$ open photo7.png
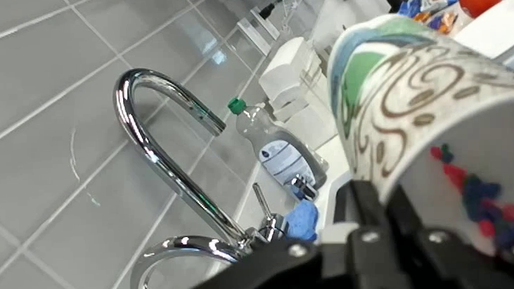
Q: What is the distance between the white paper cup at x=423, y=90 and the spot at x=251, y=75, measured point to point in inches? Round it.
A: 45 inches
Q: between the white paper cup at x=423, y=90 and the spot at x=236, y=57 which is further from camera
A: the spot at x=236, y=57
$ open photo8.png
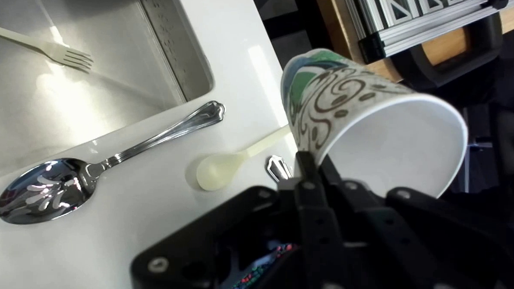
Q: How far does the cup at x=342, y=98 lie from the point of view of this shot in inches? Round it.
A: 6 inches
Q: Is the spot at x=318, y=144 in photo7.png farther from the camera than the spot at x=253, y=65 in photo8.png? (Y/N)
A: Y
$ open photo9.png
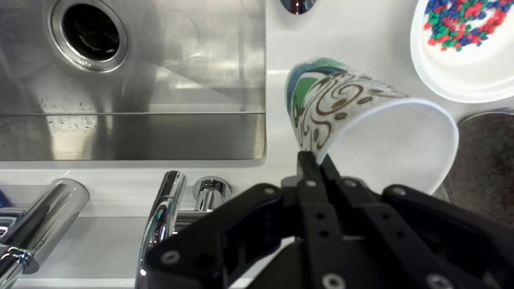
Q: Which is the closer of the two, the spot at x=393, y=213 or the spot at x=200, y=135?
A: the spot at x=393, y=213
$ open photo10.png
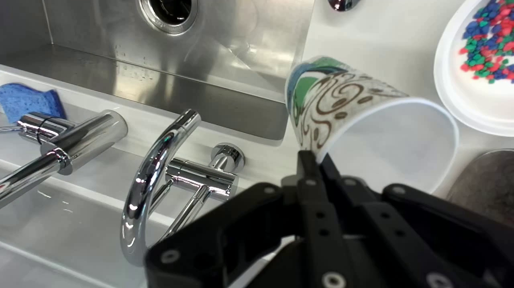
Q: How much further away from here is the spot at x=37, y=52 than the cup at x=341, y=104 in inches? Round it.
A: 18 inches
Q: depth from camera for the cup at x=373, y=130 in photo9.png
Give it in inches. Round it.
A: 8 inches
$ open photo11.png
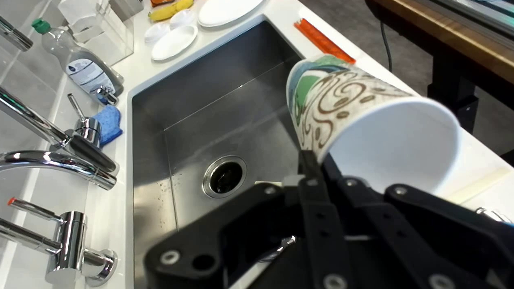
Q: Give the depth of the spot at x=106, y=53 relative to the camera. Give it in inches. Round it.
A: 37 inches
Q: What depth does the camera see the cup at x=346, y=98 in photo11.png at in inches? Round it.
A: 6 inches
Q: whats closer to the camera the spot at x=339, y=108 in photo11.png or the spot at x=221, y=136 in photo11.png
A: the spot at x=339, y=108 in photo11.png
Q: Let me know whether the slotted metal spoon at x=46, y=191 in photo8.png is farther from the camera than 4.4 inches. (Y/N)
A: Y
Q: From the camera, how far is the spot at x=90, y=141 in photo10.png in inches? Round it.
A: 17 inches
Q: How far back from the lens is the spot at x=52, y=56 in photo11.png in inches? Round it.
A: 30 inches
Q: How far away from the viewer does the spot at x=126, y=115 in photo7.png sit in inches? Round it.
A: 27 inches
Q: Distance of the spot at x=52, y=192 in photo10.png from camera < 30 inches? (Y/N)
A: Y
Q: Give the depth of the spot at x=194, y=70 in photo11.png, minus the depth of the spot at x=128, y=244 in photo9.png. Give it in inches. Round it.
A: 17 inches
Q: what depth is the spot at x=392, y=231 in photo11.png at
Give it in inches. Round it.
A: 4 inches
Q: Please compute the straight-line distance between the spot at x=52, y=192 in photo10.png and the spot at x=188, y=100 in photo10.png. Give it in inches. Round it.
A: 10 inches
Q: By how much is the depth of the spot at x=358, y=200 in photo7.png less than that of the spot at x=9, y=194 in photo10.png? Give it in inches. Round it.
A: 7 inches
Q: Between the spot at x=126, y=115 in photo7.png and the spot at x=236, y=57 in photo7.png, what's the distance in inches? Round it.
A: 24 inches
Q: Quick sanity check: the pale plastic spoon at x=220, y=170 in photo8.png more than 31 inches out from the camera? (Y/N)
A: N
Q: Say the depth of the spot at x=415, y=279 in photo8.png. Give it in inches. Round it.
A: 3 inches
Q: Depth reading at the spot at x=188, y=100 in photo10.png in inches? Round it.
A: 21 inches
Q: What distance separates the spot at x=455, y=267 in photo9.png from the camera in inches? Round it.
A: 3 inches
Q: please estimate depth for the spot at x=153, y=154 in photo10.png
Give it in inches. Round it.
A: 9 inches
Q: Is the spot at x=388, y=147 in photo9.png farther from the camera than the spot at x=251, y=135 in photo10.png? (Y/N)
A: N
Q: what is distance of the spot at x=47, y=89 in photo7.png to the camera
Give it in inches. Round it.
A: 28 inches
